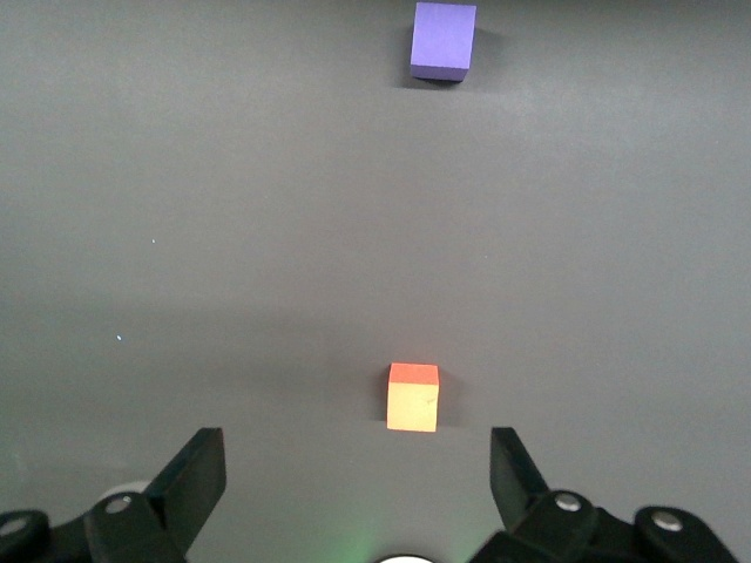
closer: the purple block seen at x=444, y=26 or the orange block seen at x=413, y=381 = purple block
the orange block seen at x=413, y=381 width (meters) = 0.06
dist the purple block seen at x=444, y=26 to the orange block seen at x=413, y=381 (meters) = 0.40
